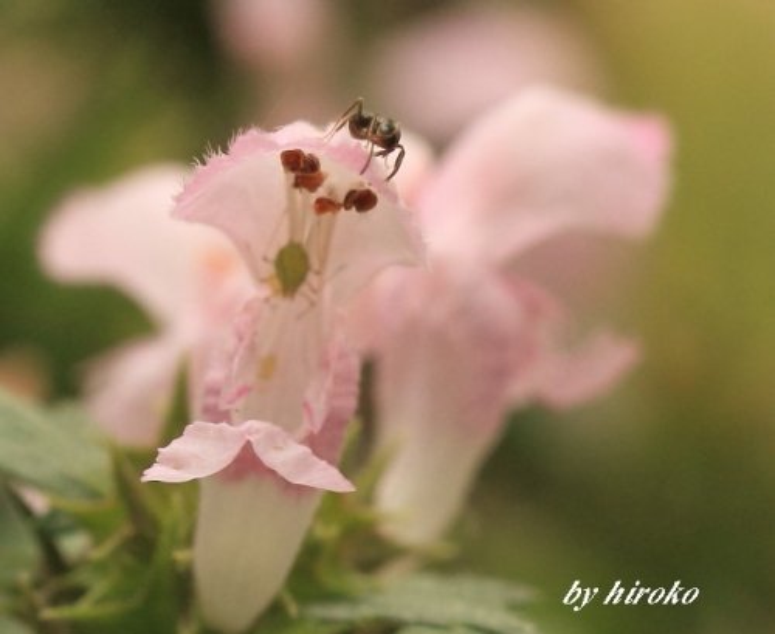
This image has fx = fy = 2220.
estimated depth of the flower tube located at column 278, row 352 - 115 millimetres.
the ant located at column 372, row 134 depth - 118 millimetres.
